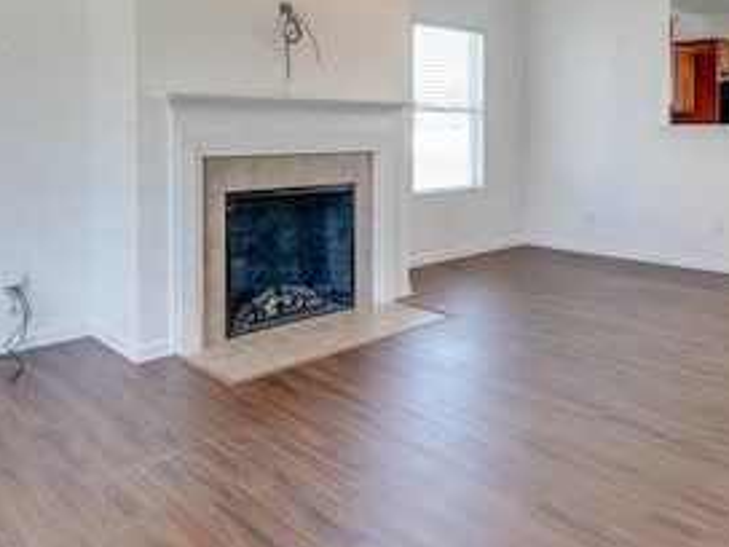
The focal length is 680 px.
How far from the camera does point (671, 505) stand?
87.6 inches

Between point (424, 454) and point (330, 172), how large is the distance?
2068mm

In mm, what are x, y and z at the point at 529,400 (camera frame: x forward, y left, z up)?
(3034, -732, -515)

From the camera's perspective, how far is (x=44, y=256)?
382cm

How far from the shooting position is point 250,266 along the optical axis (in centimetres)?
408

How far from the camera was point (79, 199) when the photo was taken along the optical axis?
12.7ft

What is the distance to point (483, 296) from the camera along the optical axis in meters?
4.77

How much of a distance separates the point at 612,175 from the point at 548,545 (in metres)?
4.46

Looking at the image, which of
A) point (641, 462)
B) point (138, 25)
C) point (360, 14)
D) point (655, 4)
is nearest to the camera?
point (641, 462)

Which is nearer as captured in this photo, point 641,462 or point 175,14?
point 641,462

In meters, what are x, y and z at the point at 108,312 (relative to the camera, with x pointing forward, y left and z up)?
(3.91, 1.36, -0.16)

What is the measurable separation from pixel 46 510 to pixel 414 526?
44.7 inches

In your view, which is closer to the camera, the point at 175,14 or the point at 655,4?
the point at 175,14

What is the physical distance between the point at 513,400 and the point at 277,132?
6.43 feet

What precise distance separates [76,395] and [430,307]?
2131 mm

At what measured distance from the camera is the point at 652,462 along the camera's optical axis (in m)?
2.49

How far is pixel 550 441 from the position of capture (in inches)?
105

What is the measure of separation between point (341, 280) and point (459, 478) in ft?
7.12

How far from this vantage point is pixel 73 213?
386cm

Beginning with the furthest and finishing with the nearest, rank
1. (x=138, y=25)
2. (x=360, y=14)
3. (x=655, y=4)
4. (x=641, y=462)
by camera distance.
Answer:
(x=655, y=4) → (x=360, y=14) → (x=138, y=25) → (x=641, y=462)

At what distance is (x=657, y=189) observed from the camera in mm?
5579

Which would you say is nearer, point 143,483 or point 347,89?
point 143,483

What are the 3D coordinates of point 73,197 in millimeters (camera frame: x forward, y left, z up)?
(3851, 1569, 464)
